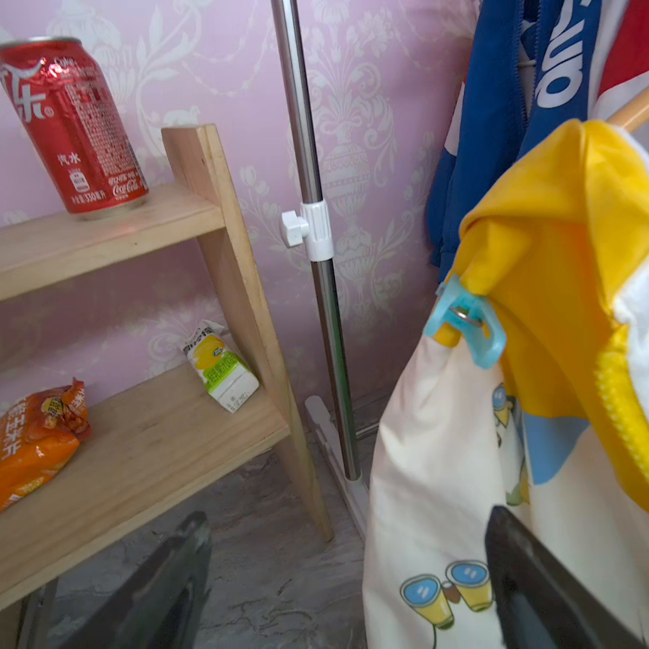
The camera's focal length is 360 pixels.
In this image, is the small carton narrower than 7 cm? Yep.
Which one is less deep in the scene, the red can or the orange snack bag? Going with the red can.
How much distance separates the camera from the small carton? Estimated at 39.5 cm.
